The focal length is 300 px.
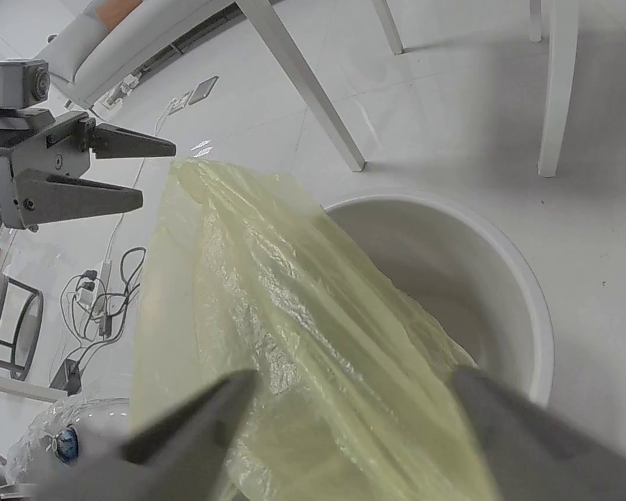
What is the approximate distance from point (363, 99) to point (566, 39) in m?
0.489

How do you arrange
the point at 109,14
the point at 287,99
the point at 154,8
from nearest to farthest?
the point at 287,99, the point at 154,8, the point at 109,14

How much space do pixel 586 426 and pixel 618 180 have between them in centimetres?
34.0

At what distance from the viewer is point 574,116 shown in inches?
14.53

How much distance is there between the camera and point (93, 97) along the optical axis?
2044 millimetres

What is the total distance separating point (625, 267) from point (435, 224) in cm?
32.1

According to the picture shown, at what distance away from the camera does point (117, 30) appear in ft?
5.121

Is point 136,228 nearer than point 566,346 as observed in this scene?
No

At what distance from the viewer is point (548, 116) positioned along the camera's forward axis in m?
0.279

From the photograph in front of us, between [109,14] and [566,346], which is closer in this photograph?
[566,346]

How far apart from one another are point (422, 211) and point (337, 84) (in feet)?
2.102

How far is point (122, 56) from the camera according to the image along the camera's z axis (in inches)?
65.09

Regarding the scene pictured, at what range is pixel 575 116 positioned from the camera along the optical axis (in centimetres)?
36.9

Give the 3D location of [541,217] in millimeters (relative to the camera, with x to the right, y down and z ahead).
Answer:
(319, -41, 356)

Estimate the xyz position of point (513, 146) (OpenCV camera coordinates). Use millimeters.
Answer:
(325, -166, 413)

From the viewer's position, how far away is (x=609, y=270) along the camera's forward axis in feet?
0.931

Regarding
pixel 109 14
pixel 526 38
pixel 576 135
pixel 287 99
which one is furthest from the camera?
pixel 109 14

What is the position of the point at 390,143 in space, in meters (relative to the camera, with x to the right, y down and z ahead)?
(0.146, -0.202, 0.544)

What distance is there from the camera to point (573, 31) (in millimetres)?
176

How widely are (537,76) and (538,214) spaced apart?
0.311 metres

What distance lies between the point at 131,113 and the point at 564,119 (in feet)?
6.955

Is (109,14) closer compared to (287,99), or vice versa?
(287,99)

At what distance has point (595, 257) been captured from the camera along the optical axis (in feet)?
0.980
